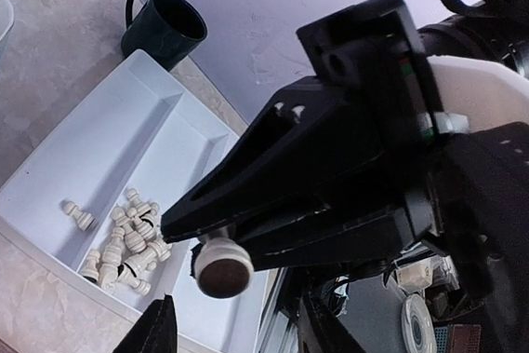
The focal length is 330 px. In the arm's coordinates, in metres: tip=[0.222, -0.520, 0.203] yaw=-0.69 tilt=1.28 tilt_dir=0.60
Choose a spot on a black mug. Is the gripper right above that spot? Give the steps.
Black mug: at (168, 28)
Spot straight below the gripper: (65, 339)
Offset right in the image ≈ -0.003 m
Offset up in the image ≈ 0.318 m
Image right, in the arm's axes = (cos(yaw), sin(yaw)) = (cos(-0.69), sin(-0.69)) = (0.771, -0.637)
Image up, in the arm's axes = (-sin(yaw), cos(yaw)) = (0.637, 0.771)
Move = offset right * image right + offset up * image up = -0.003 * (0.771, -0.637) + 0.318 * (0.637, 0.771) = (0.200, 0.247) m
New position = tip + move = (0.222, -0.520) + (0.200, 0.247) = (0.422, -0.273) m
Length of the move = sqrt(0.200^2 + 0.247^2) = 0.318 m
Lined up (within 0.02 m)? 0.318 >= 0.02, so no
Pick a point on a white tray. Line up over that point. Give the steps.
White tray: at (139, 134)
Spot straight below the gripper: (65, 339)
Offset right in the image ≈ 0.029 m
Offset up in the image ≈ 0.229 m
Image right, in the arm's axes = (cos(yaw), sin(yaw)) = (cos(-0.69), sin(-0.69)) = (0.771, -0.637)
Image up, in the arm's axes = (-sin(yaw), cos(yaw)) = (0.637, 0.771)
Move = offset right * image right + offset up * image up = 0.029 * (0.771, -0.637) + 0.229 * (0.637, 0.771) = (0.168, 0.158) m
New position = tip + move = (0.222, -0.520) + (0.168, 0.158) = (0.390, -0.362) m
Length of the move = sqrt(0.168^2 + 0.158^2) = 0.231 m
Already lined up (within 0.02 m)? 0.231 >= 0.02, so no
